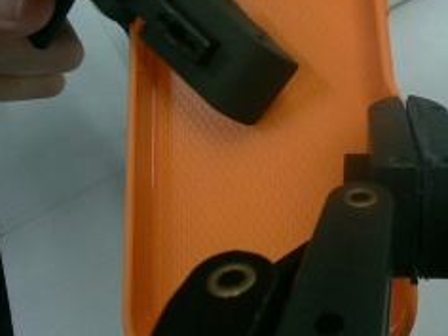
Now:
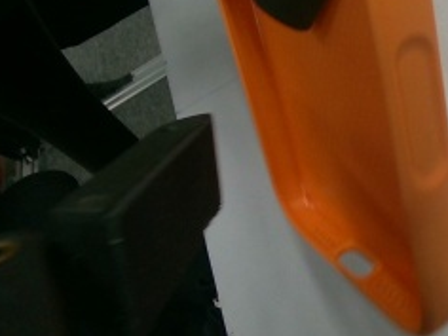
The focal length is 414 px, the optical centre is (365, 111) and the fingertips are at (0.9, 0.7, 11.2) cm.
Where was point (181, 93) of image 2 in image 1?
[9, 214]
